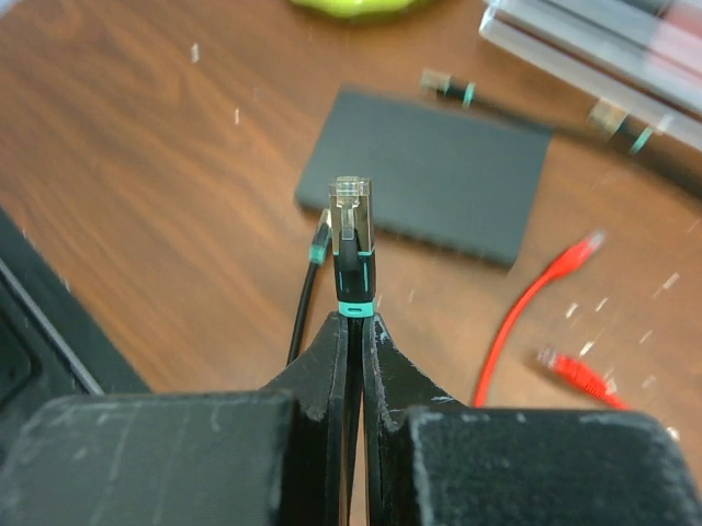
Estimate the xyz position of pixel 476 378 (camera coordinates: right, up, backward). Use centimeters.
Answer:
(7.6, -7.1, -27.9)

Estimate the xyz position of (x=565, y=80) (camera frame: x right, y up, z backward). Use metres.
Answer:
(0.162, 0.149, -0.336)

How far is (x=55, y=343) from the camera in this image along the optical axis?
32.9 centimetres

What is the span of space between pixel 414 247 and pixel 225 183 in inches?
6.35

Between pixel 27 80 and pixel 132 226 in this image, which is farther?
pixel 27 80

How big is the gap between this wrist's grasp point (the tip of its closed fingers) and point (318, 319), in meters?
0.159

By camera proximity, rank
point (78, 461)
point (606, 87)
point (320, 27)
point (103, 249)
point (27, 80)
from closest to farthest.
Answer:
point (78, 461)
point (606, 87)
point (103, 249)
point (320, 27)
point (27, 80)

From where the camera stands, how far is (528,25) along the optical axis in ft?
1.112

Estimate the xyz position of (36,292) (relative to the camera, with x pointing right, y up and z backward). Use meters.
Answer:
(-0.262, -0.018, -0.345)

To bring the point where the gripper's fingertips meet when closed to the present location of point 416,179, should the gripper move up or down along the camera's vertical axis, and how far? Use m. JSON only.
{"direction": "up", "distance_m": 0.081}

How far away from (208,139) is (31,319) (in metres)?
0.201

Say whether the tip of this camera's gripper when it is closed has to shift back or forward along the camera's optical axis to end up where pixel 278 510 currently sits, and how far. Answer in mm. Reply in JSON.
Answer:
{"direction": "back", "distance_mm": 115}

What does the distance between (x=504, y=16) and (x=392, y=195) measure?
184mm

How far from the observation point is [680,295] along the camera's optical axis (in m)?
0.278

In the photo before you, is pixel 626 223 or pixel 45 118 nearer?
pixel 626 223

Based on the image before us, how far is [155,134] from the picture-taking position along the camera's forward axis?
37.3cm

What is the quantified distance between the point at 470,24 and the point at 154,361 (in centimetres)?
37.1

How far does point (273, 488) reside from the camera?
1.31 inches

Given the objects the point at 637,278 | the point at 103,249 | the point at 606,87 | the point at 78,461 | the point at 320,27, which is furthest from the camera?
the point at 320,27

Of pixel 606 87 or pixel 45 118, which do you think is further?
pixel 45 118

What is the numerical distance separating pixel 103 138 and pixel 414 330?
0.320m

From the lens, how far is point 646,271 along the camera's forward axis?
0.934ft

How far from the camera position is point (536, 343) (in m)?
0.281

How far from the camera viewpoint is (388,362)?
0.097 m

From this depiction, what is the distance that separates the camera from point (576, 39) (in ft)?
1.069

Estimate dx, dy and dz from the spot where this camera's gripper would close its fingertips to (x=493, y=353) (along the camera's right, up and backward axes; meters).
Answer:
(0.088, -0.036, -0.130)

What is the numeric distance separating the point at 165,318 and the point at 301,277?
0.107 metres
